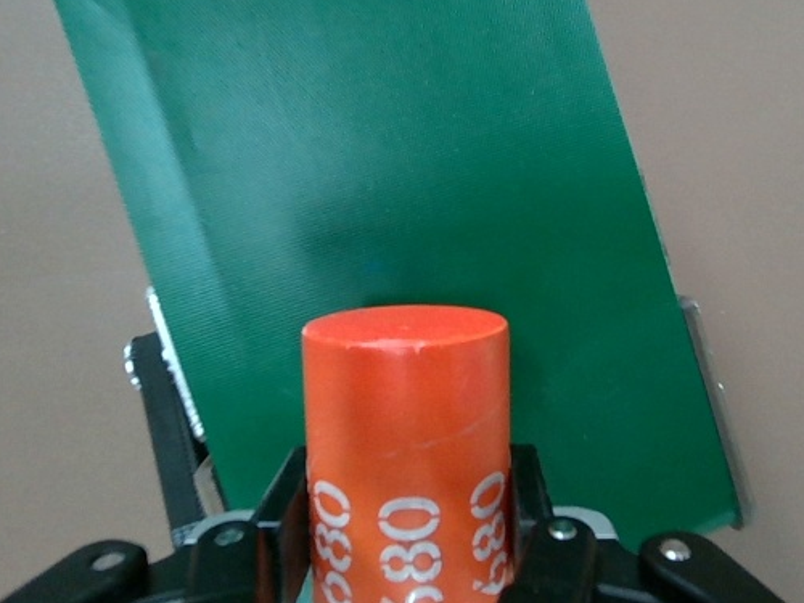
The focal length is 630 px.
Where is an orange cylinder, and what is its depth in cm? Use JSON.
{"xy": [407, 381], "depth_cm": 11.7}
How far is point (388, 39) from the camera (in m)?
0.184
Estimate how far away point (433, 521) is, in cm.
11.9
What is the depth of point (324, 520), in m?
0.126
